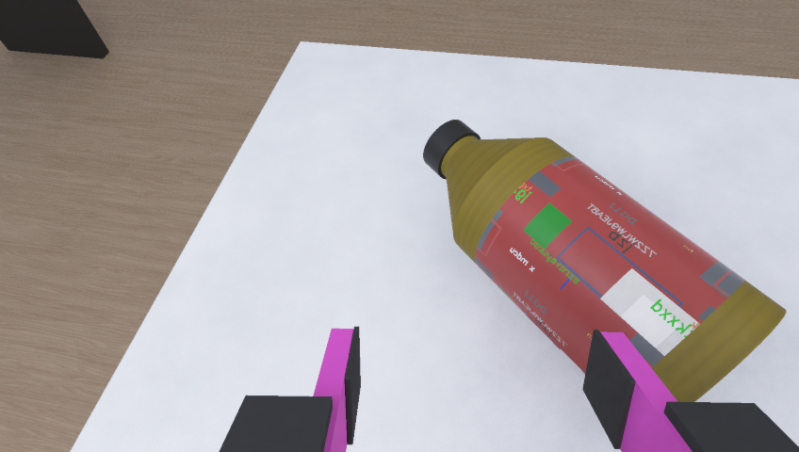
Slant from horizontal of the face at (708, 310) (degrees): 9
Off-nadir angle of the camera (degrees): 36
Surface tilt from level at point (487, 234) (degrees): 65
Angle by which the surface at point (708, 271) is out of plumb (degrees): 74
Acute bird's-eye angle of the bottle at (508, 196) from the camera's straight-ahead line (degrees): 32
